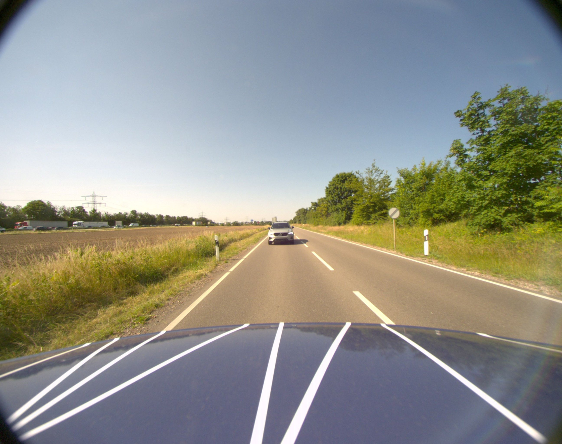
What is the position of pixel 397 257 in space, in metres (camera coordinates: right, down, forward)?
(5.23, 1.49, 8.95)

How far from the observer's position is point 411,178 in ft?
47.9

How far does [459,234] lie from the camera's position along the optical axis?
10402 millimetres

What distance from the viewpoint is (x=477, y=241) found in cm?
900

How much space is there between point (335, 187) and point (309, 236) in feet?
37.1

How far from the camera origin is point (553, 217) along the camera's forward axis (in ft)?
25.6

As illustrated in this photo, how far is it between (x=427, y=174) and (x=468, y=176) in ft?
18.1

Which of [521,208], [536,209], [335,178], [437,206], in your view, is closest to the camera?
[536,209]

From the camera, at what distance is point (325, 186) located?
31131mm

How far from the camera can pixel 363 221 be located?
23258mm

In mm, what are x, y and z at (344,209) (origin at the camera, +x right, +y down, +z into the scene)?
(9260, -2256, 29375)

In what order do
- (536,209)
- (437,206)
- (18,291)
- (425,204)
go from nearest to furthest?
(18,291)
(536,209)
(437,206)
(425,204)

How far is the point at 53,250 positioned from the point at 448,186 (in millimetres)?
28110

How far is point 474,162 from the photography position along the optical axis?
29.0 ft

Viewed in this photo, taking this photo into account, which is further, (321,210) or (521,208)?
(321,210)

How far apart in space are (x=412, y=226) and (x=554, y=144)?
8.18 meters

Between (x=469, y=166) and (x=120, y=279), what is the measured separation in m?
14.0

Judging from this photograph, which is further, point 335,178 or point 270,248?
point 335,178

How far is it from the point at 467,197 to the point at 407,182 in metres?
7.04

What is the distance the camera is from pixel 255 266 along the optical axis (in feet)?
25.4

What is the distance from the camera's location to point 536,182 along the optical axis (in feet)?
27.5

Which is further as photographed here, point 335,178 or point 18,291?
point 335,178

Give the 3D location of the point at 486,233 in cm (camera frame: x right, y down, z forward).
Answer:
(908, 41, 877)
